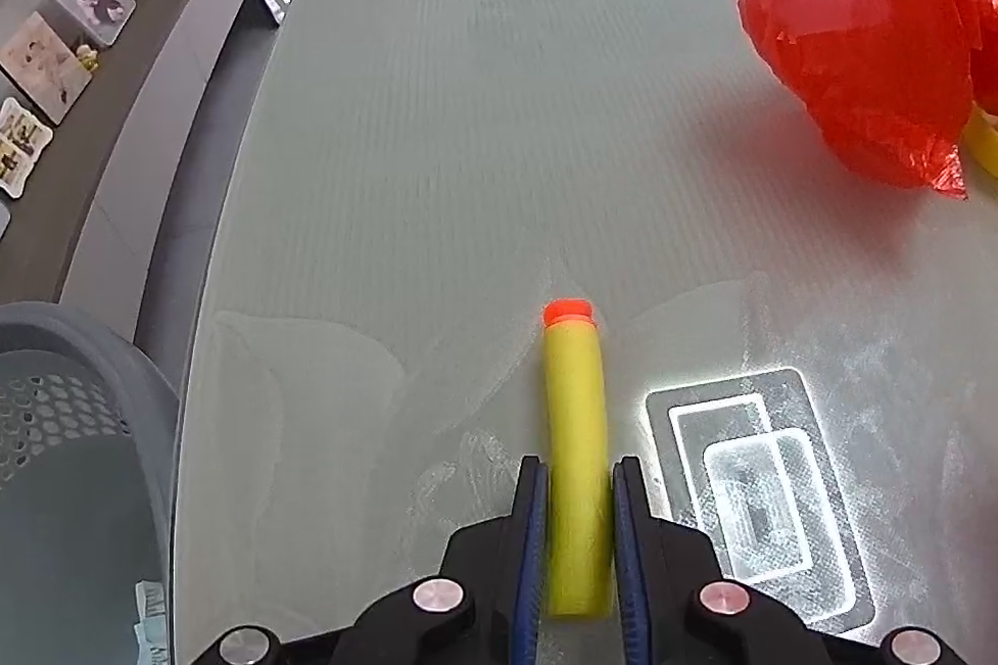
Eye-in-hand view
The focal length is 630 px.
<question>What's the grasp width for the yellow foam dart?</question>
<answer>Approximately 0.5 in.</answer>
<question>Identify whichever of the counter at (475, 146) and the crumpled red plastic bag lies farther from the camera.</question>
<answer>I'd go with the counter.</answer>
